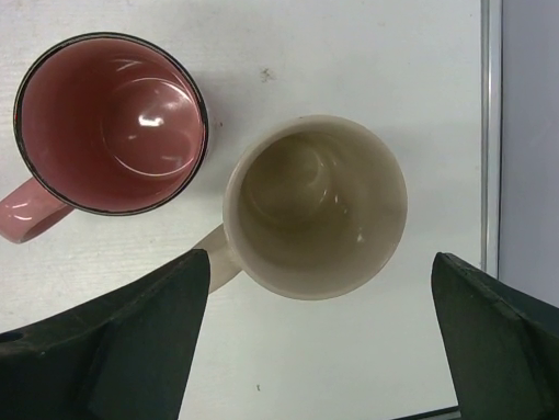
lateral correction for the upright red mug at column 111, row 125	5.9 inches to the left.
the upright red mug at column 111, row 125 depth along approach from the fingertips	6.2 inches.
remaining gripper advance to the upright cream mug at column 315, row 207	5.4 inches.
